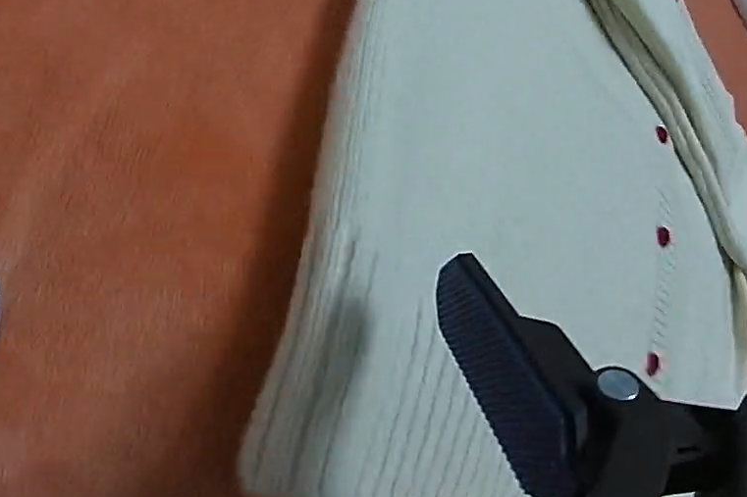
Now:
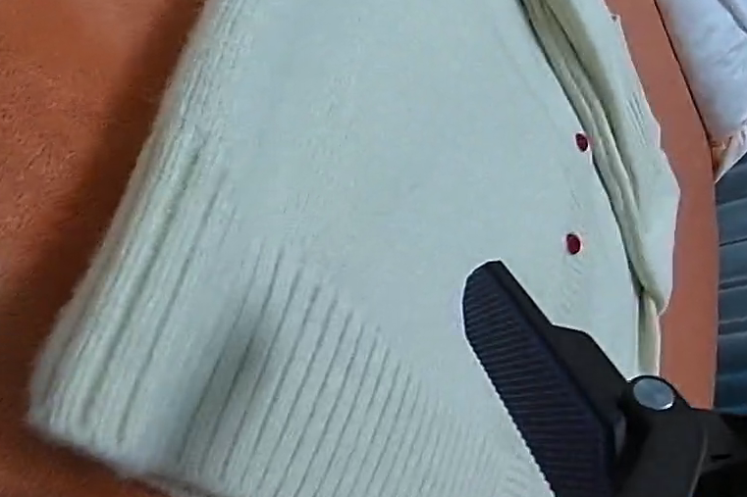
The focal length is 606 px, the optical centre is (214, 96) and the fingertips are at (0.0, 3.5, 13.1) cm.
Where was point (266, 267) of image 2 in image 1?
[411, 318]
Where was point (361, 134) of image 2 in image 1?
[470, 179]
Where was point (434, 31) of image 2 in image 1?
[519, 64]
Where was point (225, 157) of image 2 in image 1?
[375, 241]
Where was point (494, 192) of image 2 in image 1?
[589, 206]
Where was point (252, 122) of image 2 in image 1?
[385, 194]
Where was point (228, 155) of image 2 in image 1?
[377, 239]
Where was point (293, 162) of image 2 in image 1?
[421, 220]
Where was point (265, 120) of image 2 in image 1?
[399, 196]
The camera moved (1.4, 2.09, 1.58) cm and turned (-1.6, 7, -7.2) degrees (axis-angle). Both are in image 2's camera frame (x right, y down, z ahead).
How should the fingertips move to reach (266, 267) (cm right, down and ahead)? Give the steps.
Same point in image 1: (411, 318)
Lens distortion: too large to triangulate
Depth by eye ≈ 14.1 cm
Right of the camera ≈ 1.3 cm
Down from the camera ≈ 4.1 cm
Offset = (right, down, depth) − fingertips = (1.3, 4.1, 14.1) − (0.0, 3.5, 13.1) = (1.3, 0.6, 1.0) cm
Would closing now pinch that exact spot? maybe
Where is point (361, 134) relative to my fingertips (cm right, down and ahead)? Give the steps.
Same point in image 1: (470, 179)
Lens distortion: too large to triangulate
Depth by eye ≈ 18.1 cm
Right of the camera = (x − centre x) × depth / focal length = (361 − 214) × 18.1 / 606 = 4.4 cm
Down from the camera = (y − centre y) × depth / focal length = (134 − 96) × 18.1 / 606 = 1.1 cm
Offset = (right, down, depth) − fingertips = (4.4, 1.1, 18.1) − (0.0, 3.5, 13.1) = (4.4, -2.4, 5.0) cm
Would closing now pinch that exact spot? no
